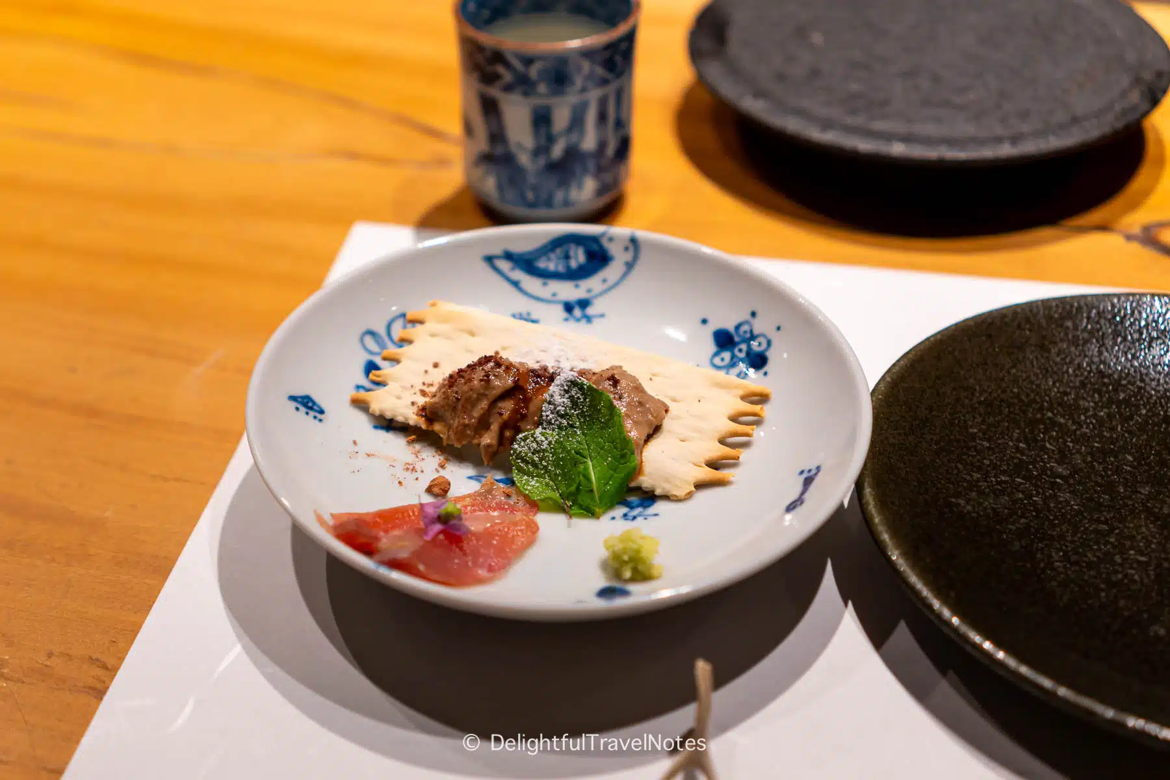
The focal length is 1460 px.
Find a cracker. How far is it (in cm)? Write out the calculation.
Pixel: (660, 378)
Opposite edges: (386, 350), (751, 430)
Span in the image = √((751 - 386)² + (430 - 350)²) = 374 px
Physical span ≈ 10.6 cm
Distance from the camera = focal length × physical span / span in the image = 1460 × 10.6 / 374 = 41.4 cm
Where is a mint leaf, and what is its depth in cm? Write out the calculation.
Pixel: (576, 450)
Opposite edges: (574, 513), (577, 376)
Span in the image = √((577 - 574)² + (513 - 376)²) = 137 px
Physical span ≈ 3.6 cm
Distance from the camera = focal length × physical span / span in the image = 1460 × 3.6 / 137 = 38.4 cm
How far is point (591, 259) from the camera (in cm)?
45.9
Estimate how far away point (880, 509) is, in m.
0.367
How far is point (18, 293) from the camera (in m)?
0.499
